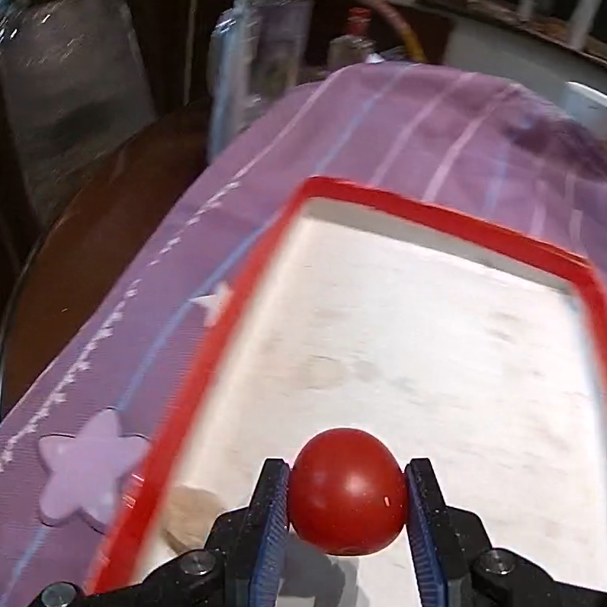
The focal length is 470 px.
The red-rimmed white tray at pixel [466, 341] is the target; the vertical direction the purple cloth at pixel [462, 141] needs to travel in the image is down.
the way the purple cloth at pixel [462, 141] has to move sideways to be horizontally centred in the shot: left.
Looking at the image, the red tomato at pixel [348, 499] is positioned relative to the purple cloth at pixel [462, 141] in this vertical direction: down.
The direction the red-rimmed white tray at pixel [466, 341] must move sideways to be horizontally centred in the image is left.
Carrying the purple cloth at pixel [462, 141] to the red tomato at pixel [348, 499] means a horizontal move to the left in the frame.
